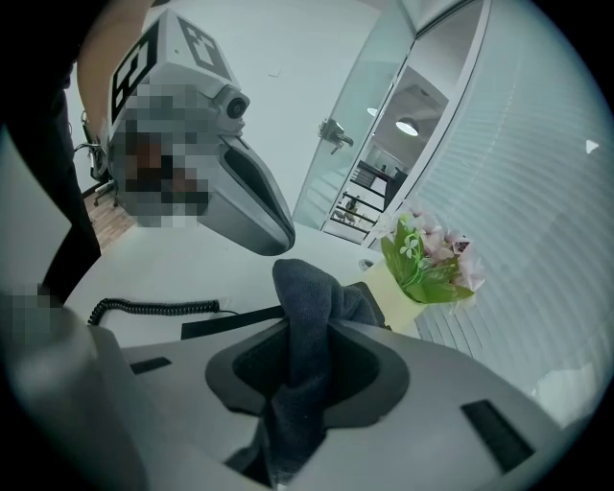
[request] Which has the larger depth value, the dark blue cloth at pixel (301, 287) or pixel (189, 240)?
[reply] pixel (189, 240)
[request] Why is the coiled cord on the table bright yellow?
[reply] It isn't yellow; the cord is black.
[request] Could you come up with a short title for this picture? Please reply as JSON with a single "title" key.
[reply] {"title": "Robot Gripper at Work in a Bright Office"}
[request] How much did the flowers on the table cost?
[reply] I can't tell the price of the flowers from a photo.
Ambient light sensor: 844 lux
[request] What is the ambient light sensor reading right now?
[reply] The ambient light sensor reads 844 lux.
